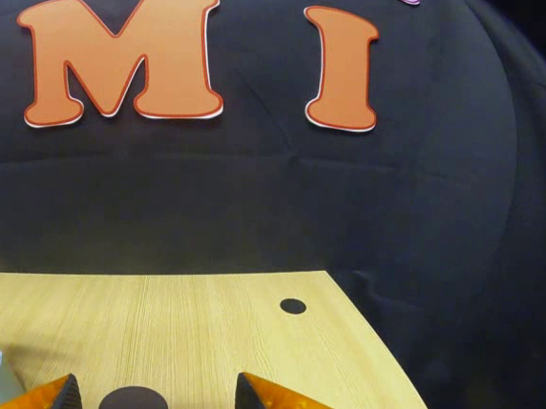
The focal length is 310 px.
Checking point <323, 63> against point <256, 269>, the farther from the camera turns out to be point <256, 269>.
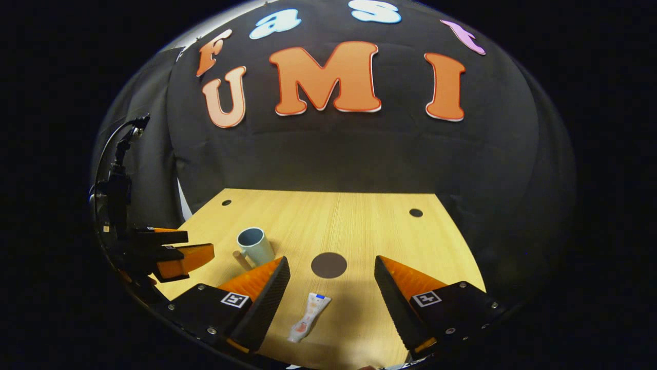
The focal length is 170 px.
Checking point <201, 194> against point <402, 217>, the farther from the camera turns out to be point <201, 194>.
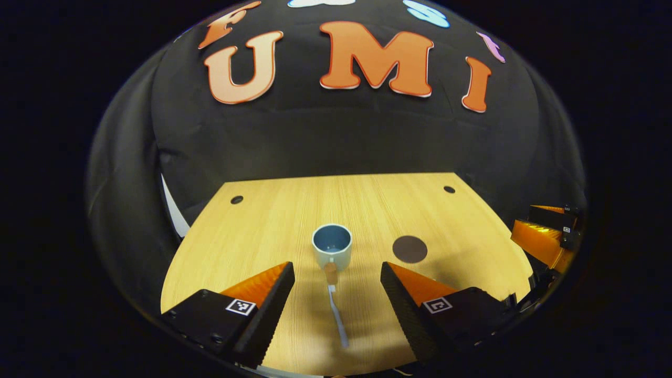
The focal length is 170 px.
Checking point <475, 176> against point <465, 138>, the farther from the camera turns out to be point <475, 176>.
